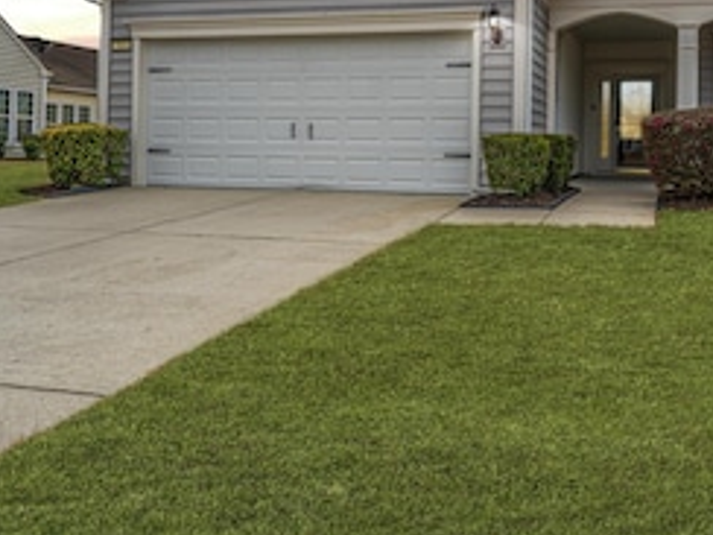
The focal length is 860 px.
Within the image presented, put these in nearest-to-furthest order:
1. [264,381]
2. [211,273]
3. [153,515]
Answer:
[153,515] → [264,381] → [211,273]

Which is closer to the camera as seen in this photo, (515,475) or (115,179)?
(515,475)

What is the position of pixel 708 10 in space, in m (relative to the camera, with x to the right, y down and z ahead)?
(5.37, -3.90, 12.11)

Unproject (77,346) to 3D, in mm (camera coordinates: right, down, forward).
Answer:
(-1430, 373, 4782)

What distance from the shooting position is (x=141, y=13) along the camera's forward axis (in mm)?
12767

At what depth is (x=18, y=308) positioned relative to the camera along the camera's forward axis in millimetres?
5636

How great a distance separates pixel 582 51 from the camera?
1605 centimetres

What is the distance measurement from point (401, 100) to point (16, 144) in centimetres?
2226

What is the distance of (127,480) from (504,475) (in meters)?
1.25

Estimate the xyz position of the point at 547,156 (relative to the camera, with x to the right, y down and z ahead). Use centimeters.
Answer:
(236, -137, 1015)

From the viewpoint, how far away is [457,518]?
2.68 metres

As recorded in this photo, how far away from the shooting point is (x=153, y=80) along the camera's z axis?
13.0m

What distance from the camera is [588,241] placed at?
7.34 meters

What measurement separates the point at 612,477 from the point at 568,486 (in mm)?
172

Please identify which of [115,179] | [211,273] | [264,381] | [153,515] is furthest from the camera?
[115,179]

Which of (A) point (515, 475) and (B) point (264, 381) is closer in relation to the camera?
(A) point (515, 475)

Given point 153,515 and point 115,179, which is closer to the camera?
point 153,515

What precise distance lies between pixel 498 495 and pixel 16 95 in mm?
31358

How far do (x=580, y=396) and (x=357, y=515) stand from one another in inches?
55.2

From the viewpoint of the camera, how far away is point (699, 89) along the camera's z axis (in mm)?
14094

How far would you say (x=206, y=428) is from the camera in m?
3.49

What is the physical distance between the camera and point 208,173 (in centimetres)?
1275

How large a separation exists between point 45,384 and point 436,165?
8050 millimetres
